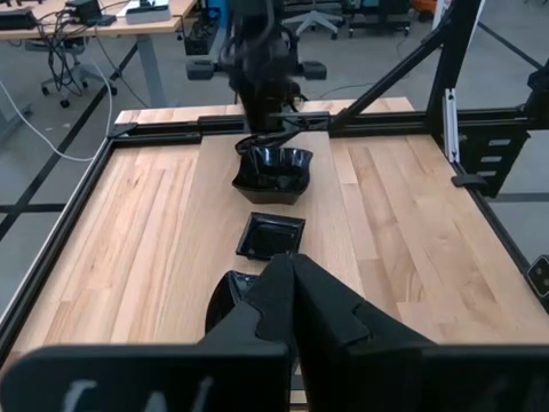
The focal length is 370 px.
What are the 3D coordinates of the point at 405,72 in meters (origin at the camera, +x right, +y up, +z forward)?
(0.261, 0.267, 0.753)

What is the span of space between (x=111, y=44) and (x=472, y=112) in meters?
3.626

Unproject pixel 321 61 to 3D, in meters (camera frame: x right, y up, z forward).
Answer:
(0.413, 1.275, 3.289)

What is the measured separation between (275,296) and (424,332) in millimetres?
477

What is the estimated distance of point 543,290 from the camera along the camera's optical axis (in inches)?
20.00

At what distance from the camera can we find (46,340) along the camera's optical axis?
0.484 metres

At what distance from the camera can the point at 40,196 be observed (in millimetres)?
2056

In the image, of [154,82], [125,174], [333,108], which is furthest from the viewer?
[154,82]

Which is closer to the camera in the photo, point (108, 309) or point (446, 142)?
point (108, 309)

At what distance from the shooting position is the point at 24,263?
1.687m

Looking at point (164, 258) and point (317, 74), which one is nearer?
point (317, 74)

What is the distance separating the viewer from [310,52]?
3475 millimetres

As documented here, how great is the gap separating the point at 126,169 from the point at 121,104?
2.323 m

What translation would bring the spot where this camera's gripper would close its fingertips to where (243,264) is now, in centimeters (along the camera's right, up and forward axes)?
(-3.9, -4.1, 27.5)

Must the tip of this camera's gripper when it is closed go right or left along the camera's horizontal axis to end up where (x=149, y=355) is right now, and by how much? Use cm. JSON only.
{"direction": "left", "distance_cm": 1.7}

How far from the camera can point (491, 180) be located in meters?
0.918

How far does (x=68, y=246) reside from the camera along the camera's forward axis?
24.15 inches

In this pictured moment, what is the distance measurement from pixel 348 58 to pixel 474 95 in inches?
43.60

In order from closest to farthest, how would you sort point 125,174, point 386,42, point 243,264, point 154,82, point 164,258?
point 243,264 → point 164,258 → point 125,174 → point 154,82 → point 386,42

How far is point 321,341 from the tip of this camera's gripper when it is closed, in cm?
3.8

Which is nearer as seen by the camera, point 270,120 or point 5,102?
point 270,120

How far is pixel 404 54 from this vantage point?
10.956 feet

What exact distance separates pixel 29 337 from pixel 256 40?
48.8cm

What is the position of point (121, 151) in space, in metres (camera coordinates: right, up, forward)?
(-0.347, 0.123, 0.824)

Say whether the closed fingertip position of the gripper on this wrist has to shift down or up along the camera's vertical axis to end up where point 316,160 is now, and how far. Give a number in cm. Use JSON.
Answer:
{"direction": "up", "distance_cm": 8.4}

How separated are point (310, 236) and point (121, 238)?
368 mm

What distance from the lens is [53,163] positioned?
2.298 meters
